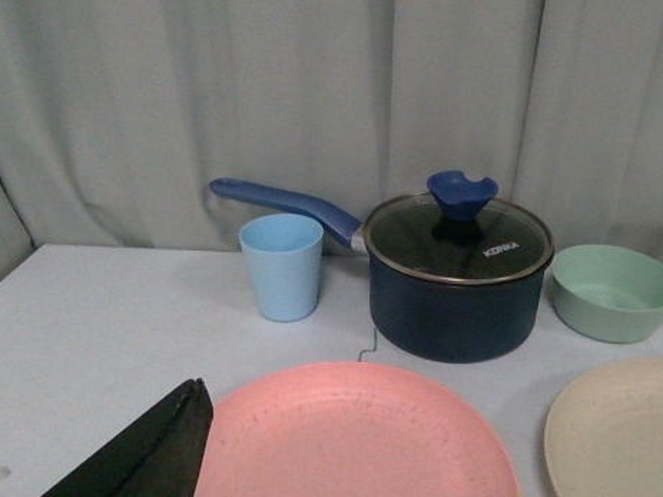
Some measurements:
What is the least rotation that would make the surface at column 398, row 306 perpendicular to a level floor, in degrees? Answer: 4
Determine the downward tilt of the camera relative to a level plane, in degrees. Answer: 29
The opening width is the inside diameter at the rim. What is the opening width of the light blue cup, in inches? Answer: 3
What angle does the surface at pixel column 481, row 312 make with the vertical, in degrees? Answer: 4
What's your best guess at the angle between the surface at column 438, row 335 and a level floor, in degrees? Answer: 86
